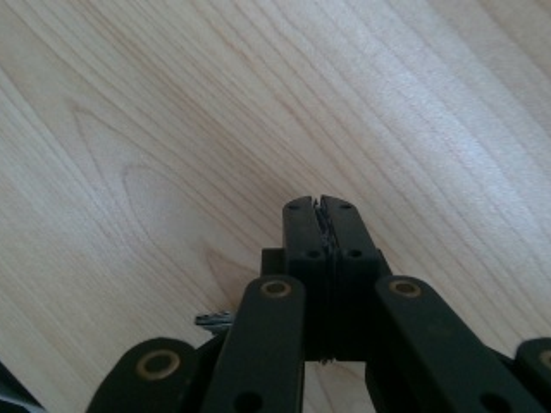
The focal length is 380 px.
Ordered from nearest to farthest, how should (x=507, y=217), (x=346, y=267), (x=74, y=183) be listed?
1. (x=346, y=267)
2. (x=507, y=217)
3. (x=74, y=183)

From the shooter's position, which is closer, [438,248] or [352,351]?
[352,351]

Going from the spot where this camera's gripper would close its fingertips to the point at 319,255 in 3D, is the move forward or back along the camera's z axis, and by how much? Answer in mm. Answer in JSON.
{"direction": "back", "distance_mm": 31}

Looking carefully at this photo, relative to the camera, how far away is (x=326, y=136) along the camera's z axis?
12.4cm

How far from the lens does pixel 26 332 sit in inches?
6.02

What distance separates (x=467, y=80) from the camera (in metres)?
0.12

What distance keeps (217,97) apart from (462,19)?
0.08 metres

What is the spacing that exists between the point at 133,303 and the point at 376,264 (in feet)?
0.34

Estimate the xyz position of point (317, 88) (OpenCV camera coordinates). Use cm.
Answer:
(1.4, -3.9, 12.3)

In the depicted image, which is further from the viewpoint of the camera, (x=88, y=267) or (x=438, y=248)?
(x=88, y=267)

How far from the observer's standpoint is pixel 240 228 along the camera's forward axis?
0.13 meters

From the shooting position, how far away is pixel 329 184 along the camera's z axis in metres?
0.13

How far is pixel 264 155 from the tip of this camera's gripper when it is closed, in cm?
3.3

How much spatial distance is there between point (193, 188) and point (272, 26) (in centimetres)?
6.1

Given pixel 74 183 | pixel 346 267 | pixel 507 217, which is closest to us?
pixel 346 267

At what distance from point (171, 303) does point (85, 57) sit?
0.09 metres

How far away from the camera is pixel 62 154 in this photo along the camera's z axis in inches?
5.48

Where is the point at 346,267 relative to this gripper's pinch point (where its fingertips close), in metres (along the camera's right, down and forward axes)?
(0.003, 0.007, -0.033)

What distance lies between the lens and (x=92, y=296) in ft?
0.48

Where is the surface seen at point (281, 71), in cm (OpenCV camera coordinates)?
(0.2, -4.5, 12.3)

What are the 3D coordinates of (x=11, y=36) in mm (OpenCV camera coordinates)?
(-95, -61, 135)

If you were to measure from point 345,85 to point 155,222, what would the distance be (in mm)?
82

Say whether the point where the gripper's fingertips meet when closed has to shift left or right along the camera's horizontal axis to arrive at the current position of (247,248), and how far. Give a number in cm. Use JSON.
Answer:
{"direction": "left", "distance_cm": 2.2}

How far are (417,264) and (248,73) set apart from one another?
8.6 centimetres

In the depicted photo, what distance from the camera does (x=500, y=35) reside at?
0.369 ft

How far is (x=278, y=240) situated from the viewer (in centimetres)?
13.2

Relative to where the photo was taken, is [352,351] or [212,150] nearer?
[352,351]
